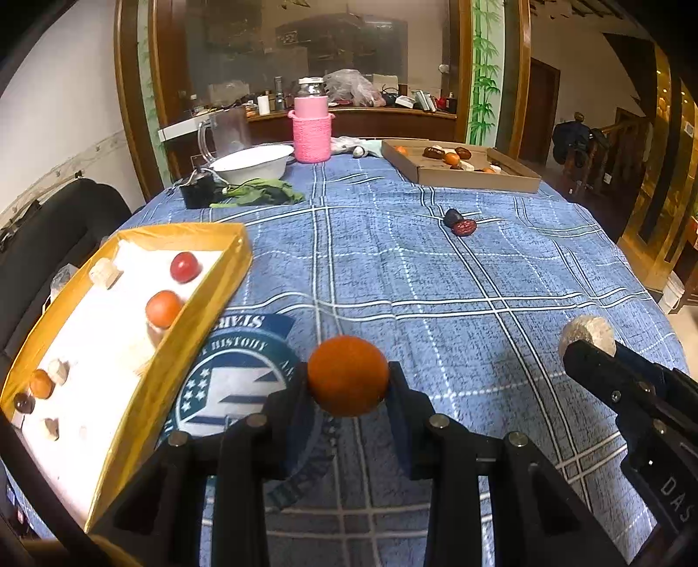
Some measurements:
Depth of pixel column 528, row 405 from the viewer? Round it.
Answer:
6in
Out of pixel column 374, row 415 and pixel column 408, row 211, which is closer in?
Answer:
pixel column 374, row 415
Pixel column 336, row 499: more than 10in from the lens or not?
Answer:
no
What's the distance to pixel column 415, row 369 from the camera position? Round it.
Answer:
7in
Estimate depth: pixel column 314, row 338. Round it.
Answer:
7in
